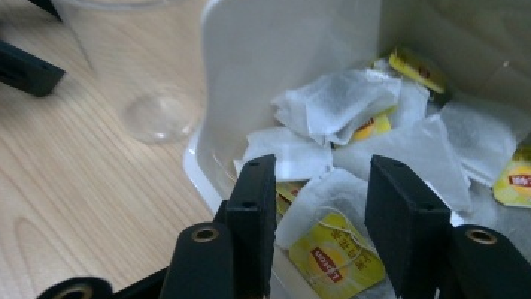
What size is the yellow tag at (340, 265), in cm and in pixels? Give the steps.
Physical size: about 3.3 cm
Endpoints: (311, 228), (360, 292)
Size in pixels = sqrt((360 - 311)^2 + (292 - 228)^2) = 81 px
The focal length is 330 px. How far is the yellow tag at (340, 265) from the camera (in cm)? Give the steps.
Distance from the camera = focal length * physical size / size in pixels = 330 * 3.3 / 81 = 13.4 cm
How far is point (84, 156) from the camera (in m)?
0.19
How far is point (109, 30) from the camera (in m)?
0.13
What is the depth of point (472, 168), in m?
0.13
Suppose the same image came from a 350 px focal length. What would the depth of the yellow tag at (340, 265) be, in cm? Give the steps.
Distance from the camera = focal length * physical size / size in pixels = 350 * 3.3 / 81 = 14.3 cm
